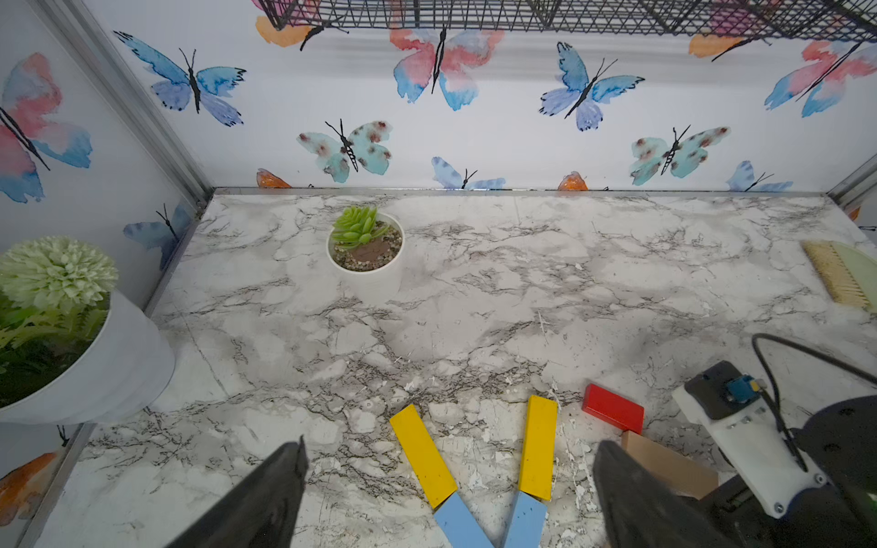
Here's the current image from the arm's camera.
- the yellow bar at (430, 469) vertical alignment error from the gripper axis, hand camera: 21.2 cm down.
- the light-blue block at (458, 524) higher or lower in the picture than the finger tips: Lower.
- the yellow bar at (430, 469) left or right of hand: Left.
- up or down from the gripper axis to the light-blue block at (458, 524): Down.
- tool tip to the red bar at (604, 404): 32.1 cm.
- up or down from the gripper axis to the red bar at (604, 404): Down.
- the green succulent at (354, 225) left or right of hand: Left.
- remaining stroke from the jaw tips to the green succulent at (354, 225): 26.7 cm.
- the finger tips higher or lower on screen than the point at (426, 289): Lower.
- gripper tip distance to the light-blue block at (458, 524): 25.3 cm.
